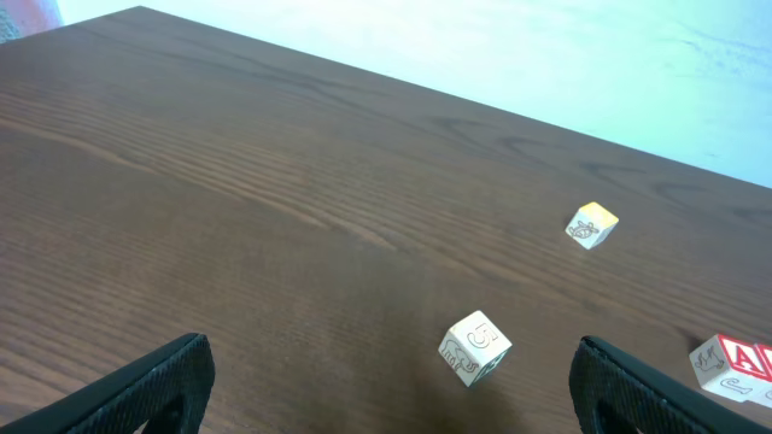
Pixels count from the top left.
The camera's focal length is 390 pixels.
range to the cube at (475, 345) from gripper tips (cm) = 15.9
